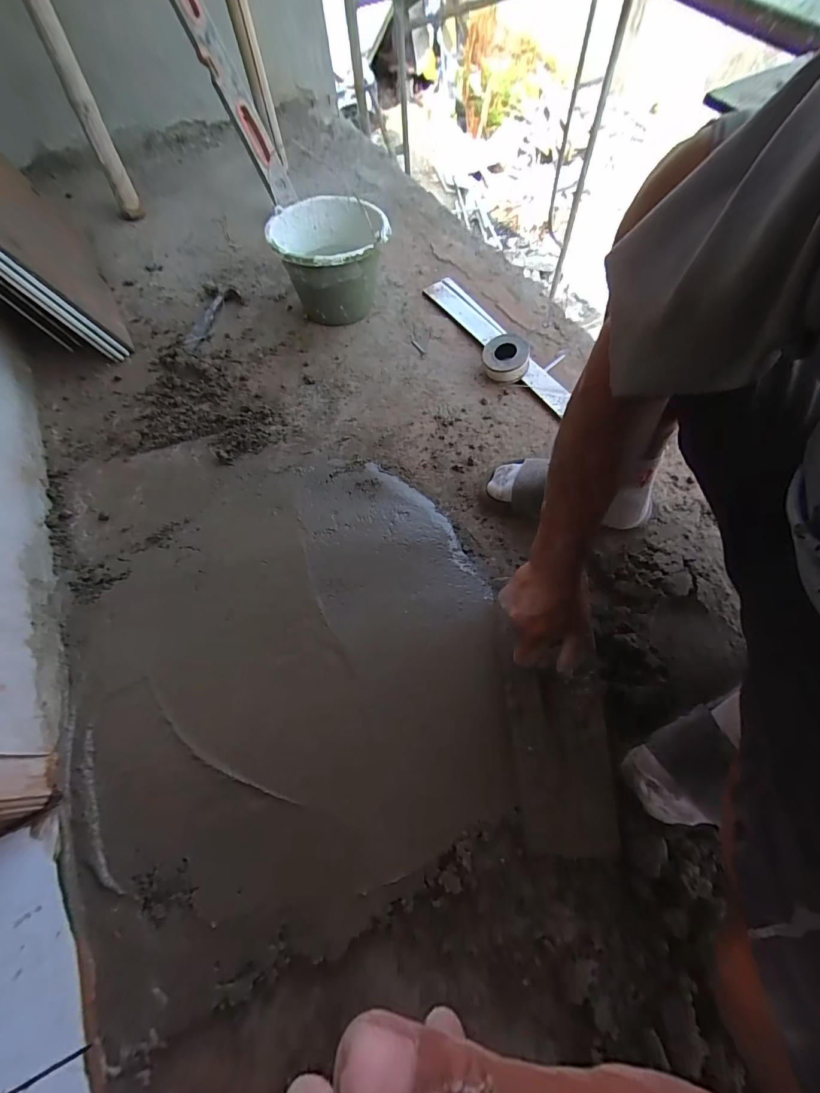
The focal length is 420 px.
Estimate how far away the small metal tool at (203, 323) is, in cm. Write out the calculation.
Edge pixels: (224, 295), (187, 350)
Physical span across the line of sight ~ 14.5 cm
Apparent span = sqrt((224 - 187)**2 + (350 - 295)**2) = 66 px
Depth = focal length * physical span / apparent span = 420 * 14.5 / 66 = 92.3 cm
